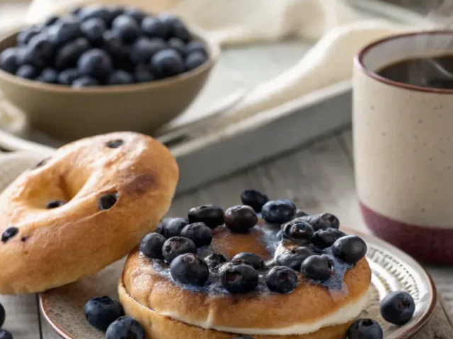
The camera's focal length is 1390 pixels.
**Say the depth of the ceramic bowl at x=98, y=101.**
Its depth is about 80.7 cm.

